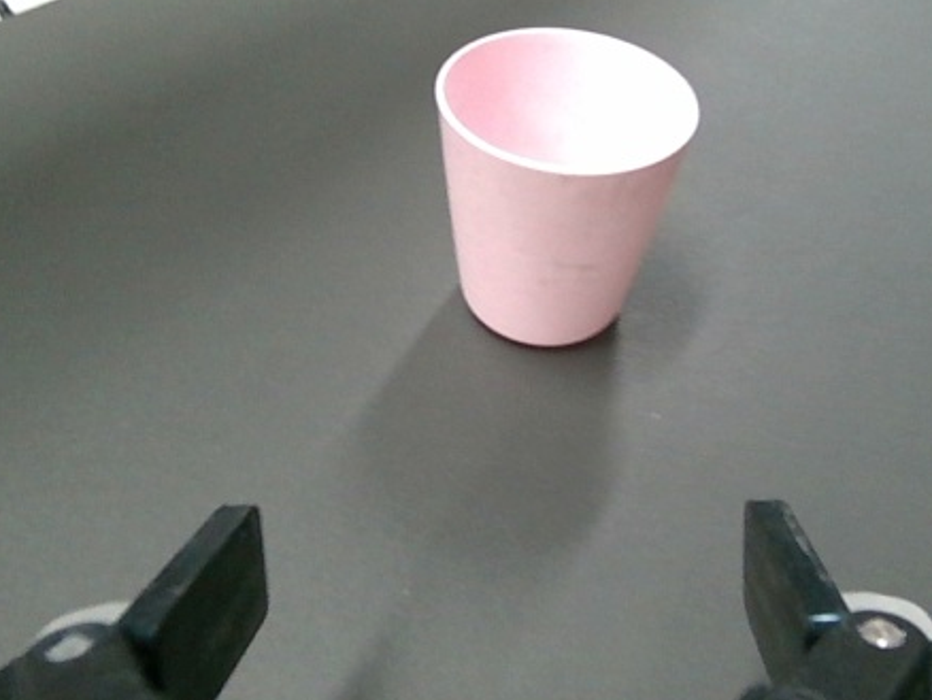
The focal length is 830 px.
- With respect to the gripper, is the cup located at [564, 122] located on the left or on the right?
= right
